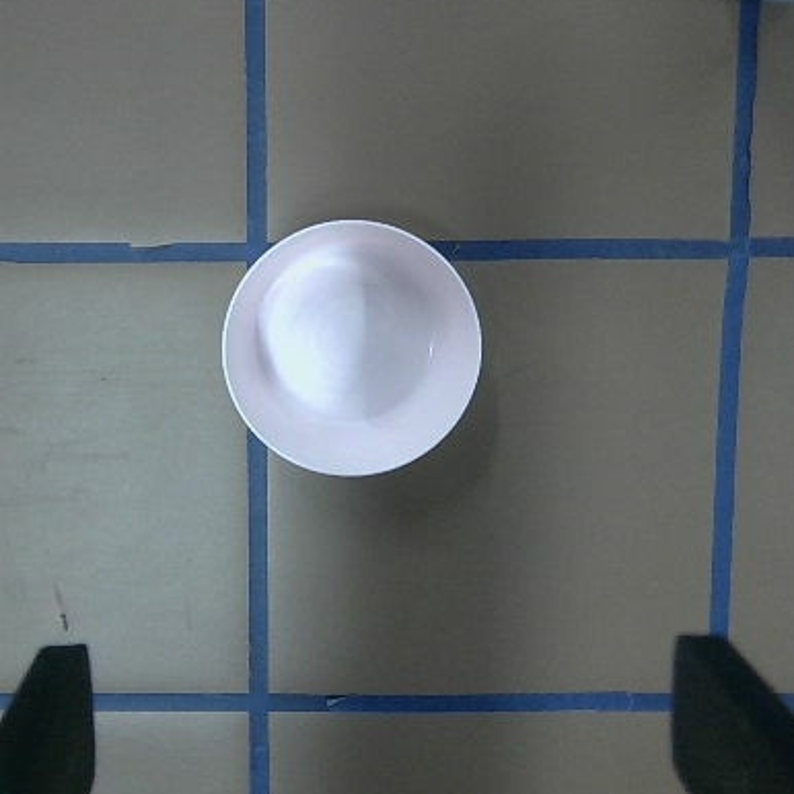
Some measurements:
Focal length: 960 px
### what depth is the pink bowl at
18.7in

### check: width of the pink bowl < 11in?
yep

